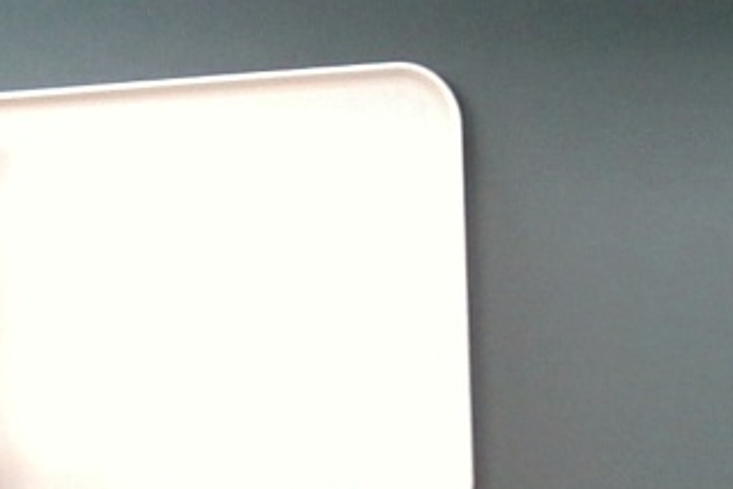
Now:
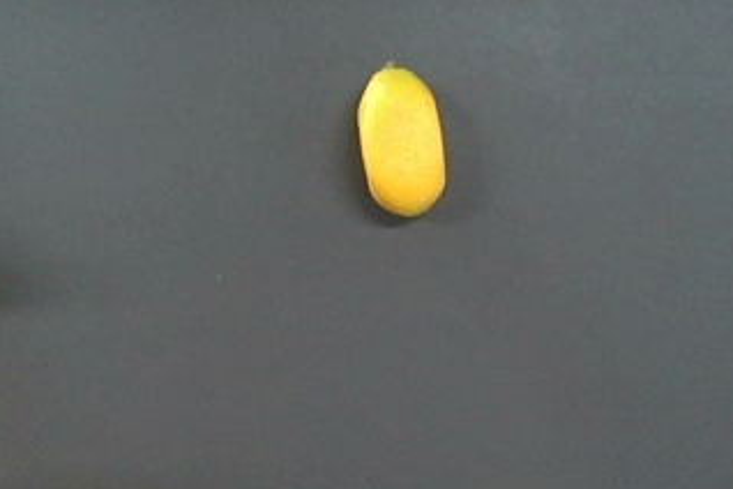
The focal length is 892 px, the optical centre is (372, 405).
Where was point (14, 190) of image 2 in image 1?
[582, 380]
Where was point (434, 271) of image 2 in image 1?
out of view
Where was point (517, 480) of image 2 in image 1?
out of view
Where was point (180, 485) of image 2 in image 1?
out of view
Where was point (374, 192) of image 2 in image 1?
out of view
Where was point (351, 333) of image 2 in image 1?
out of view
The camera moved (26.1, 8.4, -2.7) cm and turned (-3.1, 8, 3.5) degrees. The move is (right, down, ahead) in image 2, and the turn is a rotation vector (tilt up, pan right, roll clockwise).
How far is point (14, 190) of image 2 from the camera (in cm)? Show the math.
Same point in image 1: (582, 380)
Lens distortion: small
Without the rotation = (582, 380) rotated by (3.1, -8, -3.5) degrees = (451, 324)
Shift in x = 451 - 14 = 437 px
Pixels from centre = 451 - 372 = 79 px
Depth = (focal length * move right - pixels from centre * move ahead) / shift = (892 * 26.1 - 79 * (-2.7)) / 437 = (23281.2 - (-213.3)) / 437 = 23494.5 / 437 = 53.8 cm
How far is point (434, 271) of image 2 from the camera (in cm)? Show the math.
Same point in image 1: out of view, so can't triangulate
Depth ~ 55.4 cm
